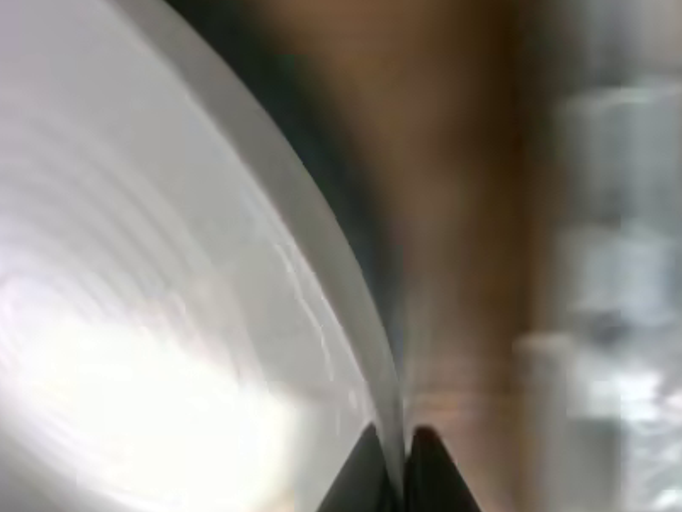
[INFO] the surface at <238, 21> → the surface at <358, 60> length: 45 mm.
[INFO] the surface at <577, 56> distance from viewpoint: 189 mm.
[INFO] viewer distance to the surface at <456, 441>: 261 mm.
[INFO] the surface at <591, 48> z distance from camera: 187 mm.
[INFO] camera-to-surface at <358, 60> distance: 206 mm.
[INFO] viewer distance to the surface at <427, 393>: 252 mm.
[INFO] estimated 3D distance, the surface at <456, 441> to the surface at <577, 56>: 178 mm.
